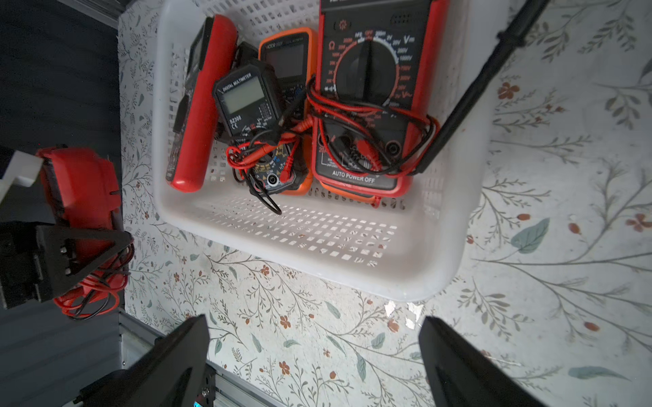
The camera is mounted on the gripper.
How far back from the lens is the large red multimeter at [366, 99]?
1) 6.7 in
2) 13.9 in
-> 1)
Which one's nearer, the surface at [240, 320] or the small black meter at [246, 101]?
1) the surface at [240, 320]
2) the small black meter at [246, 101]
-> 2)
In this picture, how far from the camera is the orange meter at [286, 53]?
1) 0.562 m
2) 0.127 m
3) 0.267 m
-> 3)
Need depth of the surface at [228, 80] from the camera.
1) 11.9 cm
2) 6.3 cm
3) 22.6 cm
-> 3)
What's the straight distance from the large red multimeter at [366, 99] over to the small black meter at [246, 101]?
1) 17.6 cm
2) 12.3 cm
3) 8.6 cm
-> 2)
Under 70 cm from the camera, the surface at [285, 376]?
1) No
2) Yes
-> 2)
